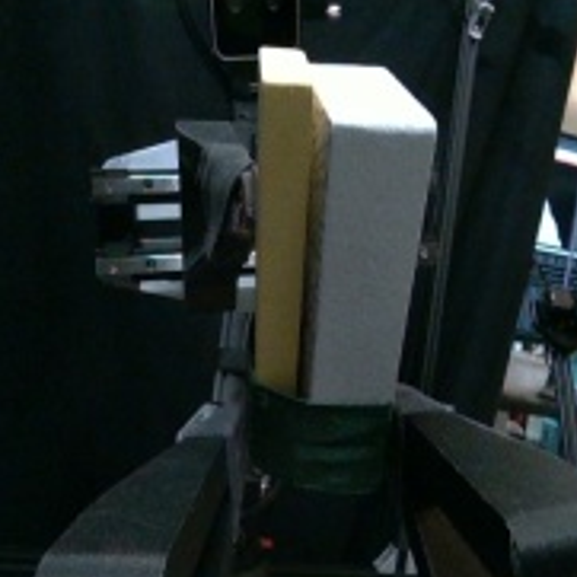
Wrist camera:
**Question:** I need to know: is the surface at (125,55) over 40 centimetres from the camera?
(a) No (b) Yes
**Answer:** (b) Yes

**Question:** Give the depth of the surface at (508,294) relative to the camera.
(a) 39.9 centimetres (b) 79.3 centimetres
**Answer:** (b) 79.3 centimetres

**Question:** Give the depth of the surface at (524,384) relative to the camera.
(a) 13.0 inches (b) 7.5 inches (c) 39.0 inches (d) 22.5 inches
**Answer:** (c) 39.0 inches

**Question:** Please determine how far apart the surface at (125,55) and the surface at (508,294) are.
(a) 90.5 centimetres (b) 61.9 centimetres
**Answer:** (b) 61.9 centimetres

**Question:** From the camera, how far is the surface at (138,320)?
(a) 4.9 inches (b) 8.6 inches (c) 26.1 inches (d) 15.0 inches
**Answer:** (c) 26.1 inches

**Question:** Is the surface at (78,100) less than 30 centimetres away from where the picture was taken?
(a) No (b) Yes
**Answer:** (a) No

